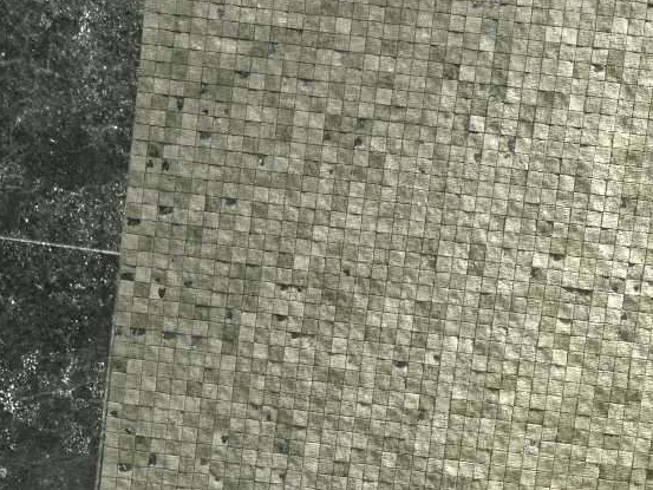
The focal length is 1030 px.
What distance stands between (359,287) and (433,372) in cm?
15

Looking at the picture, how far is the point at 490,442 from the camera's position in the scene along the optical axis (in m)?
1.33

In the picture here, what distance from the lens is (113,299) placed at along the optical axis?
1.38m

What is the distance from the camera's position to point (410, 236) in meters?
1.33

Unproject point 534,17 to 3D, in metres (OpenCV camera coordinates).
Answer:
(0.26, -0.29, 1.29)

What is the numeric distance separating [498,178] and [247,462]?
0.50 m

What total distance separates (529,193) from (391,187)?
0.18 meters

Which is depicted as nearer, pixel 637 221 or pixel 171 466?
pixel 637 221

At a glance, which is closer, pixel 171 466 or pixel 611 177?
pixel 611 177

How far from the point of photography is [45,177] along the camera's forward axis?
1382 millimetres

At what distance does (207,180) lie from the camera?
136 cm

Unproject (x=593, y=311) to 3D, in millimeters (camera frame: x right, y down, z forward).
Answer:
(345, 85, 1308)

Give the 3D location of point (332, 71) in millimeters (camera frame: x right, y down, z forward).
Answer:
(9, -222, 1326)

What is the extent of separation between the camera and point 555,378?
1320 mm

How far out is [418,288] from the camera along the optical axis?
1333mm

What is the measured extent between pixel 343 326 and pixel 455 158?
0.26 metres

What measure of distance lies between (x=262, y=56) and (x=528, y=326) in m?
0.49

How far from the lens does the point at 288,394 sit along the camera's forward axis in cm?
136

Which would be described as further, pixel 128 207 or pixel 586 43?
pixel 128 207

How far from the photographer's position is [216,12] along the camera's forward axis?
1341mm

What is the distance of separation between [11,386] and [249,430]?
32 cm
